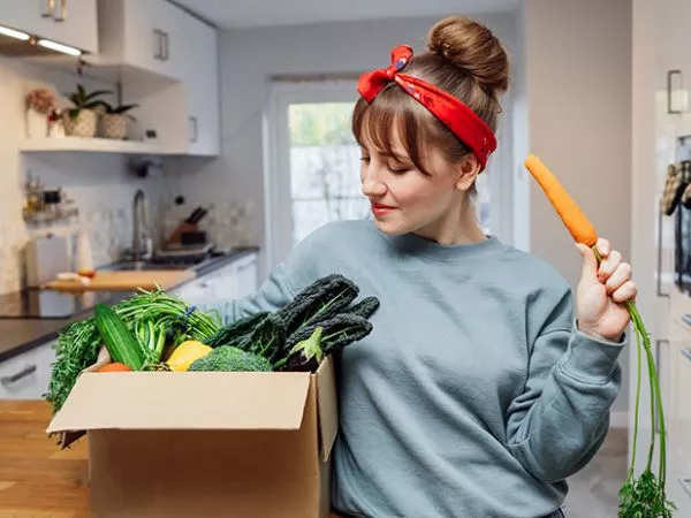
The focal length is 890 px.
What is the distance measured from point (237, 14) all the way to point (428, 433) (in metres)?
4.39

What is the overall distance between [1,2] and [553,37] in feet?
8.60

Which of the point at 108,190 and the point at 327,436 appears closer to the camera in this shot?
the point at 327,436

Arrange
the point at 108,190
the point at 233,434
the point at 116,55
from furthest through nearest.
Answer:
the point at 108,190, the point at 116,55, the point at 233,434

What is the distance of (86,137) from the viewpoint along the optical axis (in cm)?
418

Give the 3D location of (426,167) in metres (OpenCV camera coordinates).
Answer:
(0.10, -0.12, 1.17)

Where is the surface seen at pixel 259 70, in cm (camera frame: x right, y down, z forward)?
(-55, -121, 570)

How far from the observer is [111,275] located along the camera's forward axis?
4.18 metres

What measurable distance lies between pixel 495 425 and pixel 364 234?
13.2 inches

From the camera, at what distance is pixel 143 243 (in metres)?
5.35

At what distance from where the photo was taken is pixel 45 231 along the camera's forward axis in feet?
13.7

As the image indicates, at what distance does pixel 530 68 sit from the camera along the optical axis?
4.39m

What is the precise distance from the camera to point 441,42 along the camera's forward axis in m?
1.21

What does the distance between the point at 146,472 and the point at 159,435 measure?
5 cm

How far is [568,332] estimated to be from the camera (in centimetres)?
122

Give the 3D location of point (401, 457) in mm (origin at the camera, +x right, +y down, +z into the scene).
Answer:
(74, 264, 1190)

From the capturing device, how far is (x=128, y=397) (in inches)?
37.3

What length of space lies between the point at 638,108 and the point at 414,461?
2201 millimetres

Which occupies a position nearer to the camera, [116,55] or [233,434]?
[233,434]

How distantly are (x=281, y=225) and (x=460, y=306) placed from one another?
15.7ft

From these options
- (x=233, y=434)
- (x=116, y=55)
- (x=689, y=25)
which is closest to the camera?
(x=233, y=434)

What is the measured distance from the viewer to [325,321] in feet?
3.59

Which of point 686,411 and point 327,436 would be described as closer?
point 327,436
